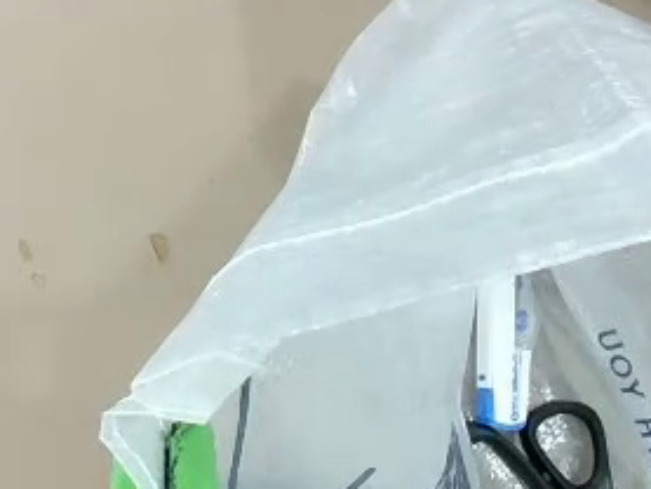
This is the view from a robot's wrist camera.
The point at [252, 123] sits 0.372m from the camera.
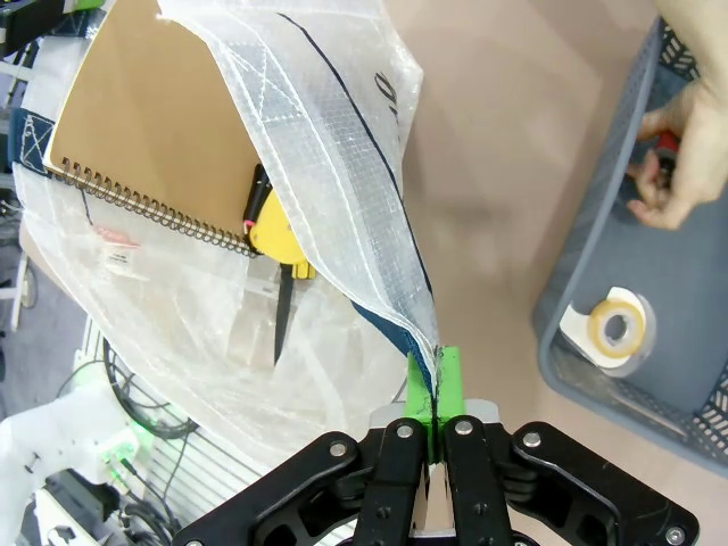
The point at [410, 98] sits 0.333m from the camera.
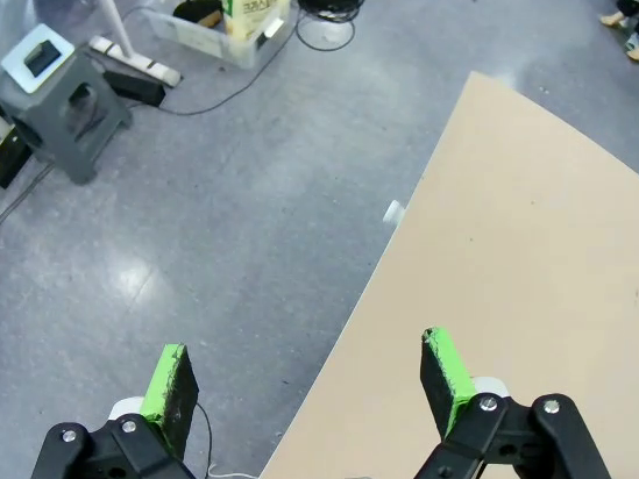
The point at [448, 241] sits 0.427m from the camera.
